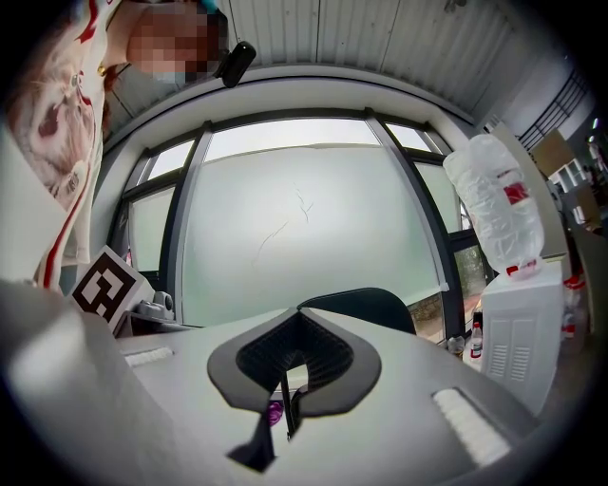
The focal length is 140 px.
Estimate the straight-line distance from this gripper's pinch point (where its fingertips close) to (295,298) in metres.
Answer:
0.612

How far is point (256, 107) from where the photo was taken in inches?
41.33

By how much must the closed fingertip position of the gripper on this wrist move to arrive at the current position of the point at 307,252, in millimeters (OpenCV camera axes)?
(29, 22, 634)

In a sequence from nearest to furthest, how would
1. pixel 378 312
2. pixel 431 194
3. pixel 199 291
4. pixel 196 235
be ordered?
pixel 378 312 < pixel 199 291 < pixel 196 235 < pixel 431 194

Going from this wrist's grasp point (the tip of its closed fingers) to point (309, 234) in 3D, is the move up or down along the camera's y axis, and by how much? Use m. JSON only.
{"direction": "up", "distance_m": 0.073}

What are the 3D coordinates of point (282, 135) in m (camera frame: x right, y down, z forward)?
(-0.175, -0.892, 1.078)

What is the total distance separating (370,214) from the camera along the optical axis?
816 mm

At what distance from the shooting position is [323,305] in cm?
40.3

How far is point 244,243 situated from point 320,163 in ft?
2.393

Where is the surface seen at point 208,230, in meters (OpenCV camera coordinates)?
(-0.572, -0.051, 0.780)

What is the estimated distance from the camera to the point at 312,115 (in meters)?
1.136

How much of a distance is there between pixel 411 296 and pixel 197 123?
2.290 m

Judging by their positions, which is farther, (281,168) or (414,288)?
(281,168)

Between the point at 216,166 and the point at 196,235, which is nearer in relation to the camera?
the point at 196,235

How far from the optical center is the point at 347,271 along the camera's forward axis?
0.712m

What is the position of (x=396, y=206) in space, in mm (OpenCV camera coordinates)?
(618, -213, 841)

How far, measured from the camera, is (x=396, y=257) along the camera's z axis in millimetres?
736

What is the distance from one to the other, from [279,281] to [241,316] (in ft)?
0.870

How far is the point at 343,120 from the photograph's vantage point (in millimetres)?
1195

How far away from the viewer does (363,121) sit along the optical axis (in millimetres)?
1199

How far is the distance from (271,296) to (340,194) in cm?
70.9

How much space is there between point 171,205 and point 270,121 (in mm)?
1140

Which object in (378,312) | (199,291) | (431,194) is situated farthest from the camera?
(431,194)

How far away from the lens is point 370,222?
80.0 cm

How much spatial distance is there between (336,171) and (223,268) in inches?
36.45

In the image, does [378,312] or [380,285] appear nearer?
[378,312]

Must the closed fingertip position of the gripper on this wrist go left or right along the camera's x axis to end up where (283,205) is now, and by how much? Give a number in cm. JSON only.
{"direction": "left", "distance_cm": 10.7}
